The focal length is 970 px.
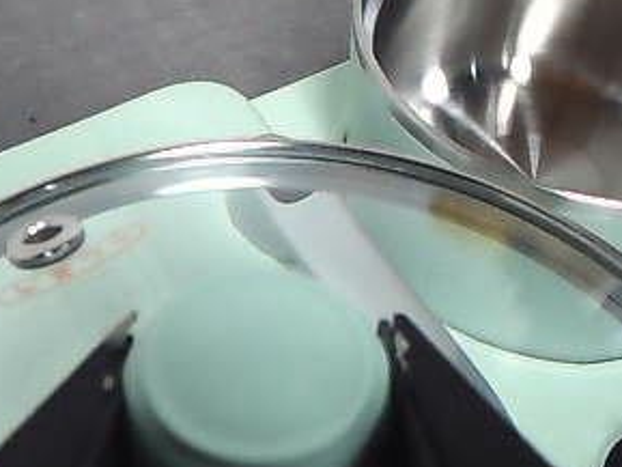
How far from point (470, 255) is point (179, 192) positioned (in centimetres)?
15.0

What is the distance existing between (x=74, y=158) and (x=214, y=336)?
261 mm

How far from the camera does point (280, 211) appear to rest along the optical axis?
243 millimetres

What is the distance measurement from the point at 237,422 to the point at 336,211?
170mm

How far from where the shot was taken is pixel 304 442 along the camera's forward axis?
101mm

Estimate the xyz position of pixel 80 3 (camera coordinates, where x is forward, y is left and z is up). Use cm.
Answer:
(52.6, 12.8, 12.7)

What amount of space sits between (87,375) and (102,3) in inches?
17.86

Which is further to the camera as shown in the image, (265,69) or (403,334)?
(265,69)

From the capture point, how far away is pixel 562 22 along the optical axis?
15.62 inches

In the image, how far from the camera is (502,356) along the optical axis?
1.127 ft

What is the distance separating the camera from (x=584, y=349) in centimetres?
33.8

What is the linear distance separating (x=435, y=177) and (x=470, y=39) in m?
0.219

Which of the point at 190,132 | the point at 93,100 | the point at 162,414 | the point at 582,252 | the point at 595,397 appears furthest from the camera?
the point at 93,100

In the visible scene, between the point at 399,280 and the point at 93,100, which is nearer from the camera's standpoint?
the point at 399,280

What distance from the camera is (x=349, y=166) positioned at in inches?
7.47

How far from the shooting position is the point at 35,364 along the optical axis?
0.630 ft

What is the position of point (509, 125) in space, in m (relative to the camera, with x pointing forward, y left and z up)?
(0.409, -0.082, 0.045)

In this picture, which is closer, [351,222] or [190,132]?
[351,222]

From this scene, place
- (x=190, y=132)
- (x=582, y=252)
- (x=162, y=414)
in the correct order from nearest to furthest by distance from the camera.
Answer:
(x=162, y=414) < (x=582, y=252) < (x=190, y=132)

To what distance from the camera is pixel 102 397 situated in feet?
0.334

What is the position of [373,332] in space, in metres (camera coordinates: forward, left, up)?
(0.114, -0.007, -0.011)

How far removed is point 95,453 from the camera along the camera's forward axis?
0.093 meters

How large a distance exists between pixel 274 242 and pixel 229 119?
0.490ft
